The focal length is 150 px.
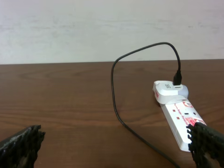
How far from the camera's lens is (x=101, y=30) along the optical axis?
0.558 meters

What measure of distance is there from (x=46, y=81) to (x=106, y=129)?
292mm

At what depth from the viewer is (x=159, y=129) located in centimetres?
30.6

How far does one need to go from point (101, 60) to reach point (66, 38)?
16.0cm

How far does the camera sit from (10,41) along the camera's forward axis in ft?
1.894

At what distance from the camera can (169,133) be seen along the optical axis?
296 millimetres

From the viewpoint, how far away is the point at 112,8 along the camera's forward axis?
0.520 meters

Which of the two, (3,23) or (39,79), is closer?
(39,79)

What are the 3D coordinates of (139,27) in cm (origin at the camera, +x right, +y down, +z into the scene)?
(10.1, -20.7, 55.0)

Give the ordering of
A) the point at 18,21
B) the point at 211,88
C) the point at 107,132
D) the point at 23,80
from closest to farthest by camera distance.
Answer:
the point at 107,132, the point at 211,88, the point at 23,80, the point at 18,21

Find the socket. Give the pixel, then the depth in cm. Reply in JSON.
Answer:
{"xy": [178, 114], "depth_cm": 29.7}

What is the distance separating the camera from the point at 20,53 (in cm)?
60.1

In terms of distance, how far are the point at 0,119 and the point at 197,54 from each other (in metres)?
0.682

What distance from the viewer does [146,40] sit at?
0.573m

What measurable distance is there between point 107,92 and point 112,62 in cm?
20.9

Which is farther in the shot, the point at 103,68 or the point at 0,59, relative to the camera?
the point at 0,59

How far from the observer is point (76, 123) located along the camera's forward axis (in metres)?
0.329

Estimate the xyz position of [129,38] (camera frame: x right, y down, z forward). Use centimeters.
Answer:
(6.8, -17.3, 56.9)

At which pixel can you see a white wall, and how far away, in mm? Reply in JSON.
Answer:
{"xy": [103, 28], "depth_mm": 553}
